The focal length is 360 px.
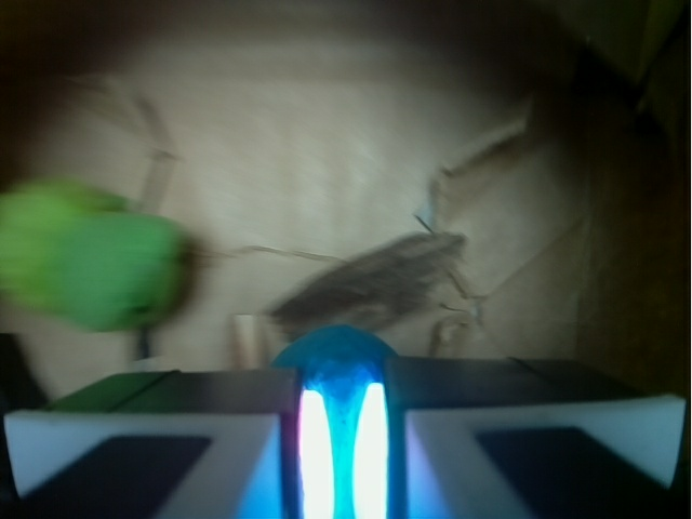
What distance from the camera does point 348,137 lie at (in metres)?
0.12

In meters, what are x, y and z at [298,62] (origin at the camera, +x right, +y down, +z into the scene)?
(-0.010, -0.071, 0.123)

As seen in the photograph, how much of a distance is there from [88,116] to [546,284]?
177mm

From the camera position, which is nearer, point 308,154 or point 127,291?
point 127,291

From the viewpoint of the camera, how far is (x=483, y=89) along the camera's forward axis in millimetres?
119

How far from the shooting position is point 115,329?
99 millimetres

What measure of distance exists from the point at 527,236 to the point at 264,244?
9.1 centimetres

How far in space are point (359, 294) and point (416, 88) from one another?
0.07m

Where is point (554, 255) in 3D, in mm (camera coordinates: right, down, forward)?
(78, -3, 119)

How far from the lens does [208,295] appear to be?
12.8 centimetres

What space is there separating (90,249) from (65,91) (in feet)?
0.26

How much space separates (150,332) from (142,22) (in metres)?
0.11

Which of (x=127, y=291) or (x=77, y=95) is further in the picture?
(x=77, y=95)

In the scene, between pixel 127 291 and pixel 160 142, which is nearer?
pixel 127 291

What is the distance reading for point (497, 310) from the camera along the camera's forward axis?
0.404 ft

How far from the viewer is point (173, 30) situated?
122mm

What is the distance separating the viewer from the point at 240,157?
12.6 centimetres

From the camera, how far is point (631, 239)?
0.356 feet

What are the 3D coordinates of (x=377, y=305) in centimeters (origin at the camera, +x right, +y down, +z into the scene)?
(1.7, 1.4, 12.5)

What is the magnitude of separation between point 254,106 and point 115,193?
0.06 m

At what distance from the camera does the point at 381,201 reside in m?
0.12
